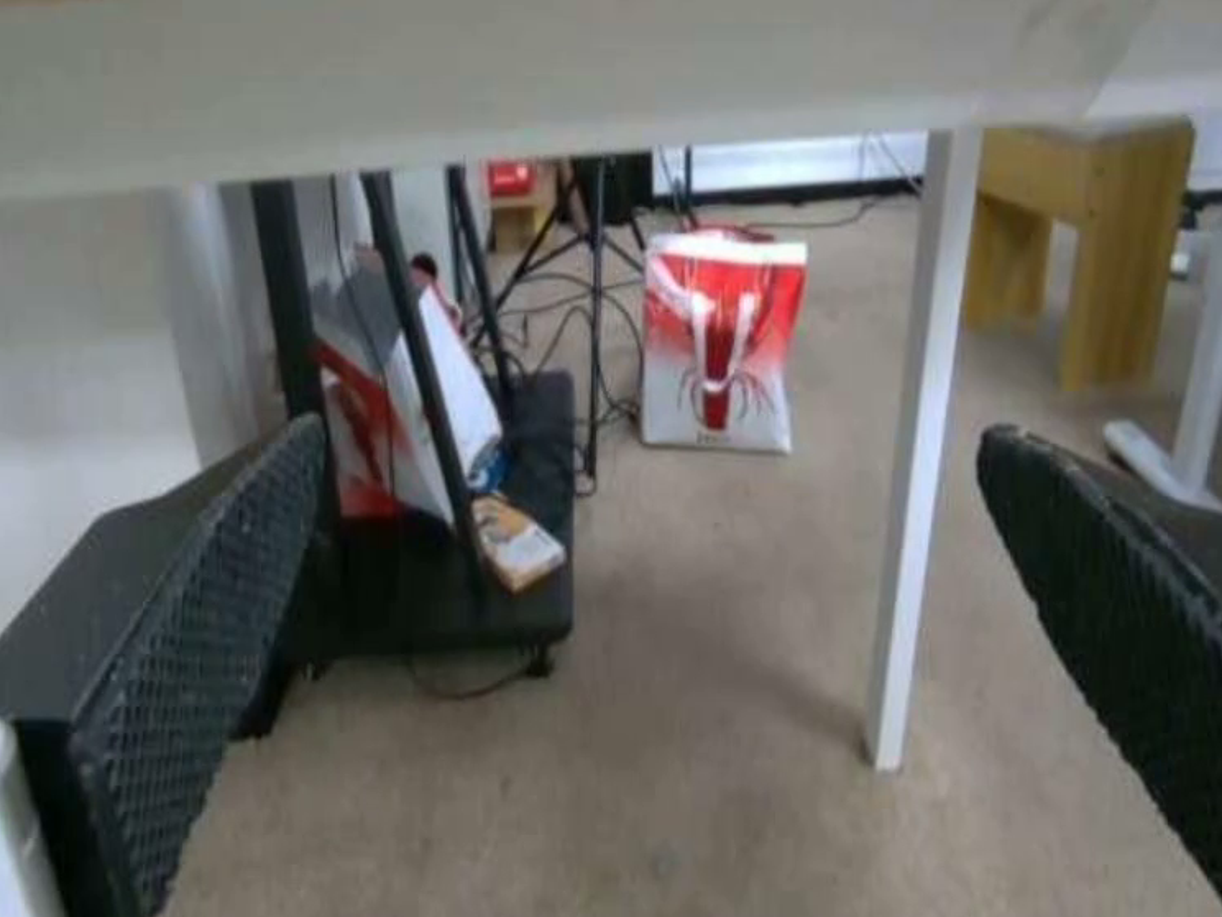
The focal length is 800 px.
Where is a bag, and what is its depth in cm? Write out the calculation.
Position in the image: (721, 303)
Edge pixels: (644, 332), (788, 342)
Span in pixels = sqrt((788 - 644)^2 + (342 - 332)^2) = 144 px
Real span: about 26.3 cm
Depth = focal length * real span / span in pixels = 800 * 26.3 / 144 = 146.1 cm
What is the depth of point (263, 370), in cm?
110.6
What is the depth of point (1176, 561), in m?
0.09
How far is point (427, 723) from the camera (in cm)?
104.1
